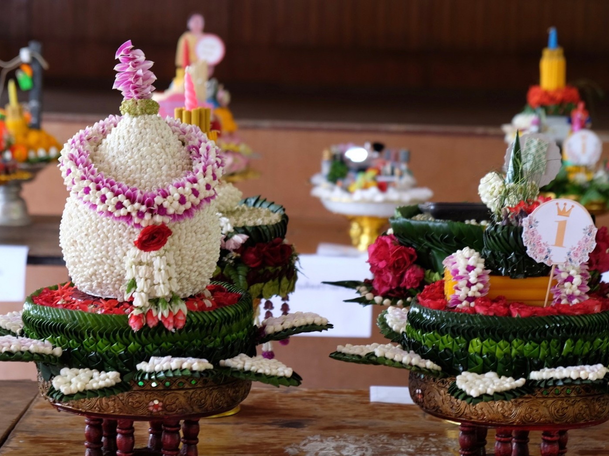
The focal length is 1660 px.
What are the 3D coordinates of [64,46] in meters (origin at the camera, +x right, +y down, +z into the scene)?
(-1.93, -1.46, 13.41)

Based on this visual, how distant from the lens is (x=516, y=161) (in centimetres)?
228

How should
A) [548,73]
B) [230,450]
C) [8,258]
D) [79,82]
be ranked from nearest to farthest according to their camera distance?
[230,450], [8,258], [548,73], [79,82]

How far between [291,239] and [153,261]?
131 inches

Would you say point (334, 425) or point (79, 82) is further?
point (79, 82)

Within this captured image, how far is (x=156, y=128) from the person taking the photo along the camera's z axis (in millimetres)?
2054

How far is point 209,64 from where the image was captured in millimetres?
5747

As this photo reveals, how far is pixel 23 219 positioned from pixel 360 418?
9.14ft

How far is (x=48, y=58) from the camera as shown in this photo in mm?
13508

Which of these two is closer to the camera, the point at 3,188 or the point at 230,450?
the point at 230,450

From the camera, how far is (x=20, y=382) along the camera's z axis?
307cm

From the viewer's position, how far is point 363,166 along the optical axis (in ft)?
17.8

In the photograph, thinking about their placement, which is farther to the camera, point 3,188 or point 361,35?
point 361,35

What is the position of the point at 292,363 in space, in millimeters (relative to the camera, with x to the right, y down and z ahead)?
(-41, 450, 5532)

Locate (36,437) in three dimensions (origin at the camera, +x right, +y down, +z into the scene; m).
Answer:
(-0.42, 0.32, 2.58)

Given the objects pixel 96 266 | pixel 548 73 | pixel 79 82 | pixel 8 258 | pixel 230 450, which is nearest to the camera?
pixel 96 266

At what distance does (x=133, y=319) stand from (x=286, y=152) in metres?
6.50

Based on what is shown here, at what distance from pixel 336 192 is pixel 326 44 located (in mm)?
8461

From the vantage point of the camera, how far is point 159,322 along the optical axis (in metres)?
2.01

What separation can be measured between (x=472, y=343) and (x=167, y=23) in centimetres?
1161

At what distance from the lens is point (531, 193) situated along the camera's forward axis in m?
2.27

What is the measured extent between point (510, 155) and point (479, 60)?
11323mm

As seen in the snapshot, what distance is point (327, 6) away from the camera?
13.4 metres
